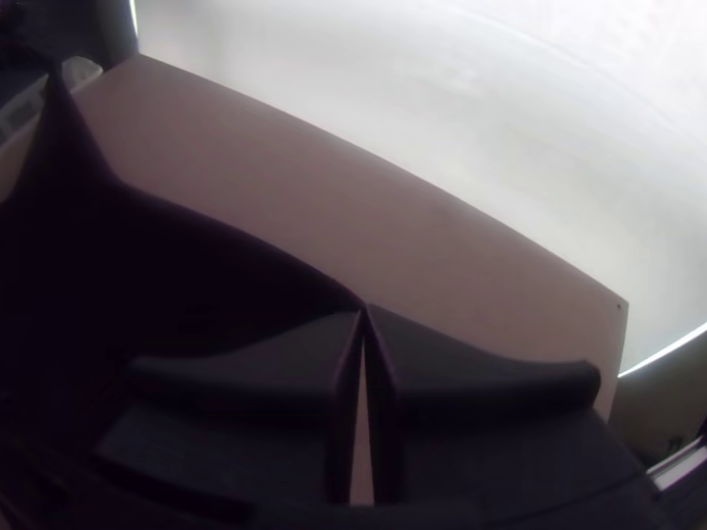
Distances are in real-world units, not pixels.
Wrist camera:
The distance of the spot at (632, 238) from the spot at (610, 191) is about 10 cm.
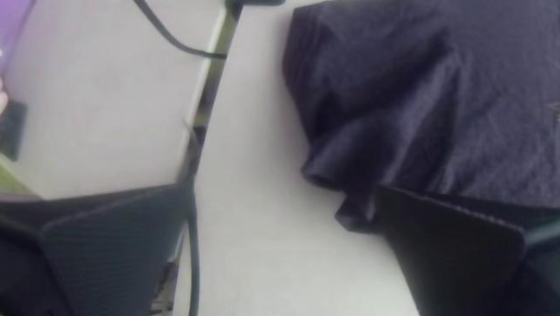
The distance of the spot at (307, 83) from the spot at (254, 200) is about 9 cm.
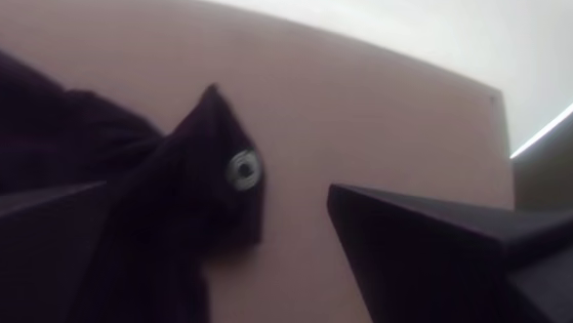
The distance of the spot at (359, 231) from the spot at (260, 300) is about 17 cm.
